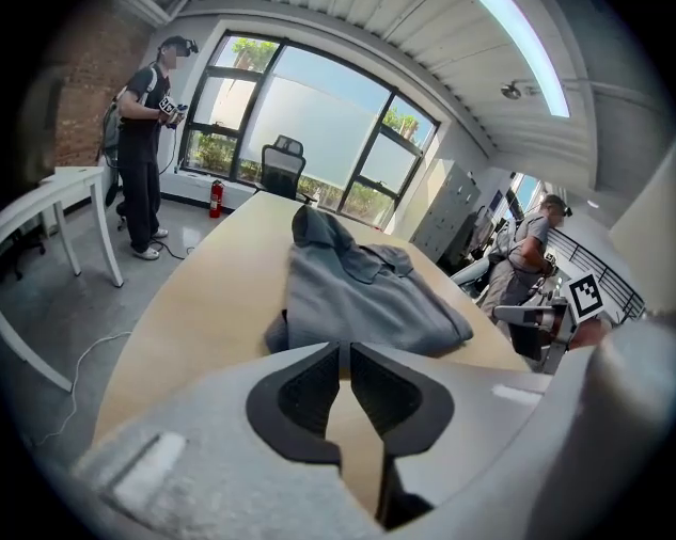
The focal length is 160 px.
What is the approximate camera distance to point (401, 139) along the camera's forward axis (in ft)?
6.243

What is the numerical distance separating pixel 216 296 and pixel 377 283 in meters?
0.289

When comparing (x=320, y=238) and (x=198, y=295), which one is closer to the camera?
(x=198, y=295)

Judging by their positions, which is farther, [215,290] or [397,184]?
[397,184]

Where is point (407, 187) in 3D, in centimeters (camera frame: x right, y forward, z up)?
(114.4, 234.4, 136.5)

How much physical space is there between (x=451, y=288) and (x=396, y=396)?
72.3 centimetres

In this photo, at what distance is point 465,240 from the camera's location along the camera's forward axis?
8.362ft

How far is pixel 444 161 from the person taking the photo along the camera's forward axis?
1.675m

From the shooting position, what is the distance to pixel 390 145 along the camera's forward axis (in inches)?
77.96

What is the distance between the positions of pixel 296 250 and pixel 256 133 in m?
2.395

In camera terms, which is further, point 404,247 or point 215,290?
point 404,247

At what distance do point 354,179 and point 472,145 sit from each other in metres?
2.184

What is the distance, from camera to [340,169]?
6.973 ft

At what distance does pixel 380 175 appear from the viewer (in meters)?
2.252

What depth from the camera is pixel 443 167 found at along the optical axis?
5.554ft

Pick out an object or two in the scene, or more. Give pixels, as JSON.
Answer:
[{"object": "shirt", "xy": [349, 295]}]

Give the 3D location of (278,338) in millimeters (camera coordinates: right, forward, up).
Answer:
(-69, 174, -80)

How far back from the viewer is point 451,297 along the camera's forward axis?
0.538 meters
